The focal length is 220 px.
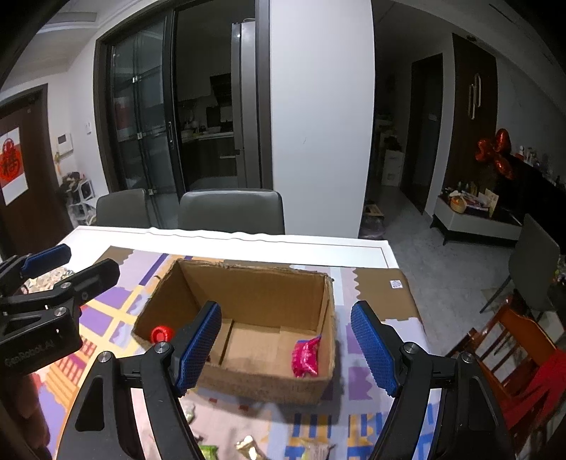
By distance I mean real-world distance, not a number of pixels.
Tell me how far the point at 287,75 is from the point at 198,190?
85.4cm

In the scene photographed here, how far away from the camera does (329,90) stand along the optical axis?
3.234 ft

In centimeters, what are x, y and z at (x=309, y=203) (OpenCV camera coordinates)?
(15.2, -26.3, 140.3)

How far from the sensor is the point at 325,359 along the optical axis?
0.712 ft

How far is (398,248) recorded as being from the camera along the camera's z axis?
1805mm

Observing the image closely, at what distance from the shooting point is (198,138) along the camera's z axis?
2986 millimetres

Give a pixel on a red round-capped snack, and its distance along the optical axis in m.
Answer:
(162, 333), 0.213 m

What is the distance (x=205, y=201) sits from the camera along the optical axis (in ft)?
2.262

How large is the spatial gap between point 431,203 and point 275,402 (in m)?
2.655

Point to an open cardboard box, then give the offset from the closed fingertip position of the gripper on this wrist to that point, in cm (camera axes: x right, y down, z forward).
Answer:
[248,280], offset (-5.6, 1.6, 17.8)

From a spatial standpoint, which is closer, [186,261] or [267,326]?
[186,261]

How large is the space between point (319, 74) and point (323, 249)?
3.331ft

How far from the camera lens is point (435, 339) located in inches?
40.55

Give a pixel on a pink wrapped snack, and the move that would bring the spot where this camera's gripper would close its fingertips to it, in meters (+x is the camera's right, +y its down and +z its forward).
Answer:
(306, 357), offset (0.028, 0.127, 0.152)

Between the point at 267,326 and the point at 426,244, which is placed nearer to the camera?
the point at 267,326

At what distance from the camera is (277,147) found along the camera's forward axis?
1.215m

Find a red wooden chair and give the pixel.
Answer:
[513, 340]

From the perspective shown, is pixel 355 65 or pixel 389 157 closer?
pixel 355 65

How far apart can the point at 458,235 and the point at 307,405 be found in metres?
2.454

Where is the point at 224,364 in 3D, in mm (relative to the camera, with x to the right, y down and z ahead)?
(-102, 200, 311)

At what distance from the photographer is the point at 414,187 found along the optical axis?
2645 mm
